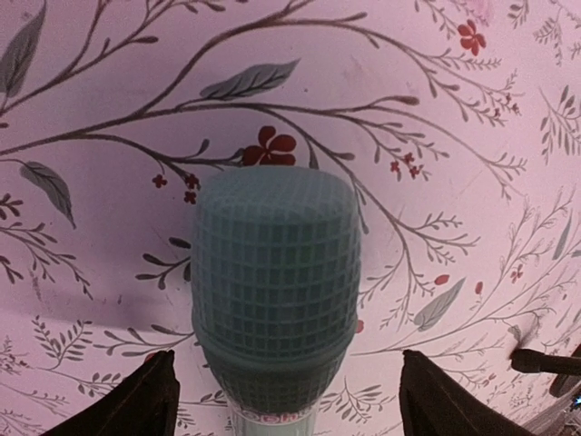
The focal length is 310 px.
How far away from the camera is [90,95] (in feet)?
0.24

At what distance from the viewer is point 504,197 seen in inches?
4.69

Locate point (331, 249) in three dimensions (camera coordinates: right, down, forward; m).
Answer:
(0.011, 0.009, 0.079)

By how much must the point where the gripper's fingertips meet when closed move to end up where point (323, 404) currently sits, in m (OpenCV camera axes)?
(0.018, 0.047, 0.045)

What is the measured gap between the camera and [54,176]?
79 mm

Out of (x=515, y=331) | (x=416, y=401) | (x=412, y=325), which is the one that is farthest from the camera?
(x=515, y=331)

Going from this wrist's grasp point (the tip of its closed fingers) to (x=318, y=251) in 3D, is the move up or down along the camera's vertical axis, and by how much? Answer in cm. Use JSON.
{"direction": "up", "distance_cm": 4.3}

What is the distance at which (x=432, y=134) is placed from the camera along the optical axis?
0.10m

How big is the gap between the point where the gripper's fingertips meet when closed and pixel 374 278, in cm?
4.8

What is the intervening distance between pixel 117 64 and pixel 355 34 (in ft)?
0.24

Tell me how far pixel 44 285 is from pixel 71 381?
0.05 m

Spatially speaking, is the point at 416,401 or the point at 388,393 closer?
the point at 416,401

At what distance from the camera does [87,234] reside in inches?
3.45

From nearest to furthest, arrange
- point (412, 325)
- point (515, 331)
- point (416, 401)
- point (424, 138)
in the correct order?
point (416, 401) < point (424, 138) < point (412, 325) < point (515, 331)

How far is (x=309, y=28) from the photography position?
0.08 meters

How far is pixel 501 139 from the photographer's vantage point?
0.11 m

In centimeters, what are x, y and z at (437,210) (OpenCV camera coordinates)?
(5.9, -0.1, 11.2)

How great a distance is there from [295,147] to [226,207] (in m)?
0.03

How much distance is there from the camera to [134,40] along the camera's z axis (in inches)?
2.85

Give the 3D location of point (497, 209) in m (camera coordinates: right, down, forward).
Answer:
(0.096, -0.002, 0.120)

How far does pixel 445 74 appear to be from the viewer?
0.09 meters

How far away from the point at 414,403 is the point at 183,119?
4.44 inches

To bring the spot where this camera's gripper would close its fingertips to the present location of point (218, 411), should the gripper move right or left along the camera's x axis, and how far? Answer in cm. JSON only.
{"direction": "left", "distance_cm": 3.4}

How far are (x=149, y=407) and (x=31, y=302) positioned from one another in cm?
6.7

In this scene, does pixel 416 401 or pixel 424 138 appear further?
pixel 424 138

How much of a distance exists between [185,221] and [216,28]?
0.194 ft
